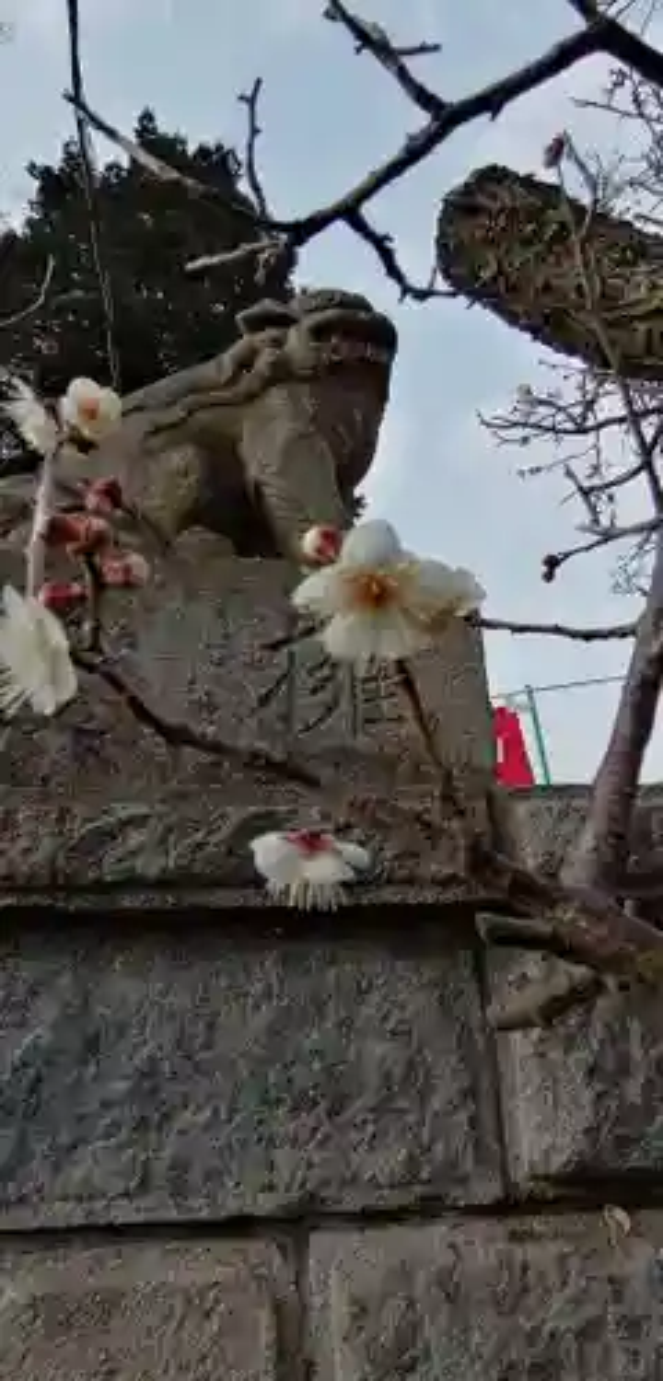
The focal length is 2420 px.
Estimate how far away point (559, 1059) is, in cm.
61.4
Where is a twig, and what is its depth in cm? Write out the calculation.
Pixel: (194, 736)
Opposite edges: (73, 658), (321, 788)
Size in the image = √((321 - 73)² + (788 - 658)²) = 280 px
Actual size ≈ 5.5 cm
Depth = focal length · actual size / size in the image = 2420 · 5.5 / 280 = 47.5 cm
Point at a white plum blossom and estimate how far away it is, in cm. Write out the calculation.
Pixel: (385, 597)
Opposite edges: (294, 603), (484, 595)
Size in the image = √((484 - 294)² + (603 - 595)²) = 190 px
Actual size ≈ 3.5 cm
Depth = focal length · actual size / size in the image = 2420 · 3.5 / 190 = 44.6 cm
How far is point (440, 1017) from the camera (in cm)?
62.4
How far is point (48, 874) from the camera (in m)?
0.62
